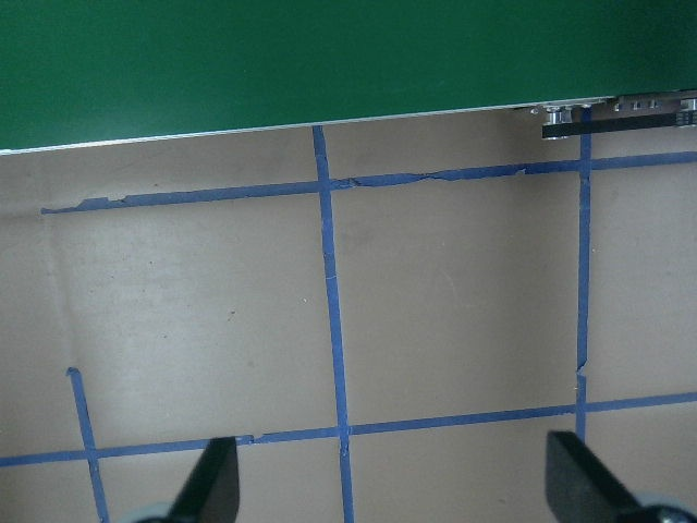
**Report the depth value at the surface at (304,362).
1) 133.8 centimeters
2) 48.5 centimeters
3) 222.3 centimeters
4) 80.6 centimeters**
2

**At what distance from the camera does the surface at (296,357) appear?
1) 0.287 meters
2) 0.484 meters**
2

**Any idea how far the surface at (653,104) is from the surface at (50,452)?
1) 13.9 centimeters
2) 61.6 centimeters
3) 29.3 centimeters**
2

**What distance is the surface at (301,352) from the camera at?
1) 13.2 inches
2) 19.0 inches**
2

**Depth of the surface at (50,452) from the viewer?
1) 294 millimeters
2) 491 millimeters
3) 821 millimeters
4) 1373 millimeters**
2

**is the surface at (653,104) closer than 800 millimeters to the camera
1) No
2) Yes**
2

